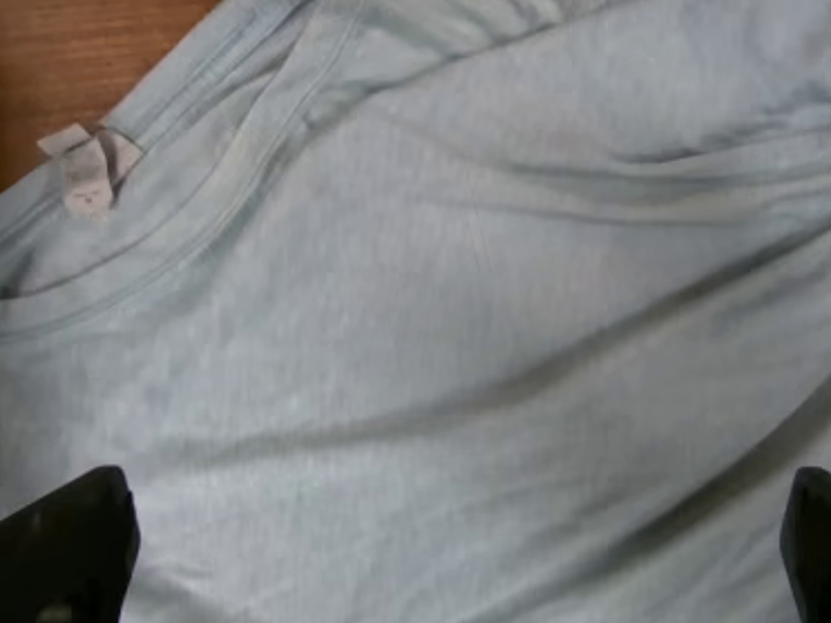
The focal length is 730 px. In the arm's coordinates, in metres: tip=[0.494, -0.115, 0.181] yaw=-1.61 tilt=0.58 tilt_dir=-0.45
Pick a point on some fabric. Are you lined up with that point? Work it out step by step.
Fabric: pixel (610, 226)
Spot straight below the gripper: (337, 366)
Gap right in the picture ≈ 0.115 m
Gap up in the picture ≈ 0.058 m
Picture right, in the arm's axes = (cos(yaw), sin(yaw)) = (cos(-1.61), sin(-1.61)) = (-0.039, -0.999)
Picture up, in the arm's axes = (-sin(yaw), cos(yaw)) = (0.999, -0.039)
Move = gap right · picture right + gap up · picture up = 0.115 · (-0.039, -0.999) + 0.058 · (0.999, -0.039) = (0.053, -0.117) m
Target = tip + move = (0.494, -0.115) + (0.053, -0.117) = (0.547, -0.232) m
Distance to move = √(0.053² + (-0.117)²) = 0.128 m
Lined up (within 0.02 m)? 0.128 ≥ 0.02, so no
